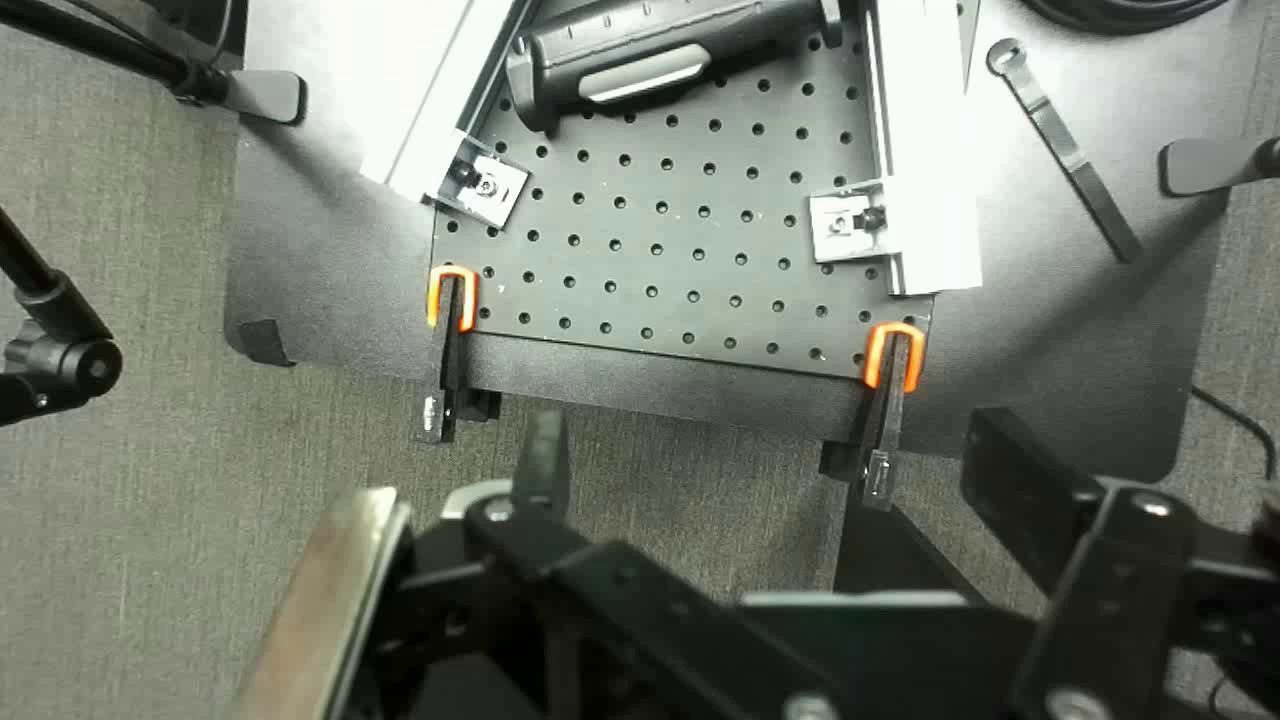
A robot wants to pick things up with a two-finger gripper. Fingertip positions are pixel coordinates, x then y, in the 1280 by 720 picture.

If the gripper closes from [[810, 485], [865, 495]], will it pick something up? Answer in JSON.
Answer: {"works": false, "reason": "finger_hits_object"}

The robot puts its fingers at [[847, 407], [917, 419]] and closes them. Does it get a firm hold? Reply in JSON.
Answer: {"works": true}

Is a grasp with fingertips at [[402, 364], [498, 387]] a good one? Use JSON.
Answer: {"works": true}

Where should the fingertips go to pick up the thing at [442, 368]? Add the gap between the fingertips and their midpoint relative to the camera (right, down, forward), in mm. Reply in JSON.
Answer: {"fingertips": [[422, 346], [481, 357]], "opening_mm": 39, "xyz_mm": [-117, -5, 460]}

